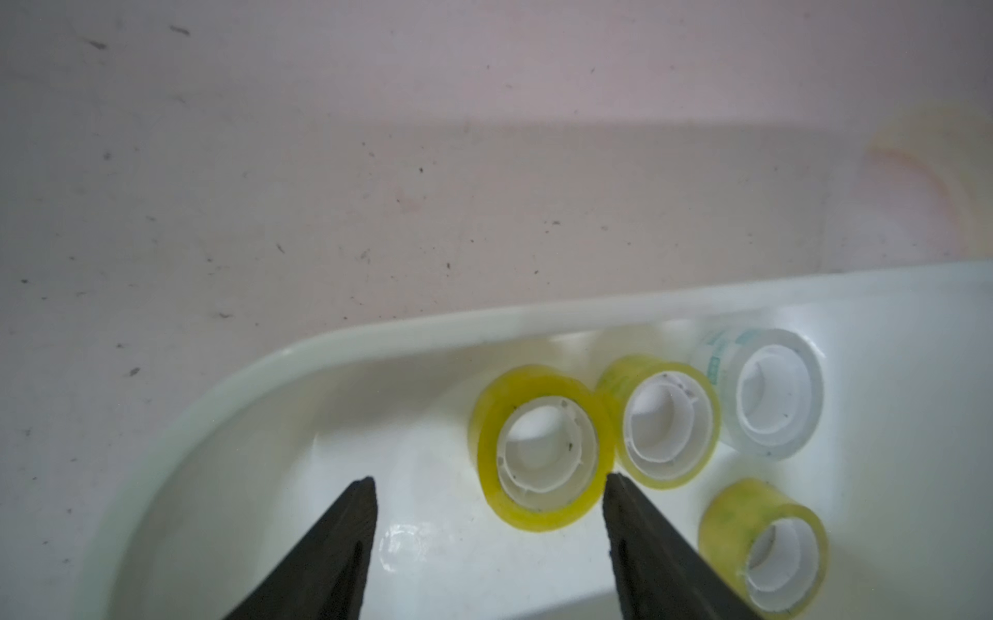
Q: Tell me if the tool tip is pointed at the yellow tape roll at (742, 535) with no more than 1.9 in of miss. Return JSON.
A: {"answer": false}
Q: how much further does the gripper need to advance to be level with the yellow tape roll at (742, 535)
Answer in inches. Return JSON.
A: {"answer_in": 0.8}
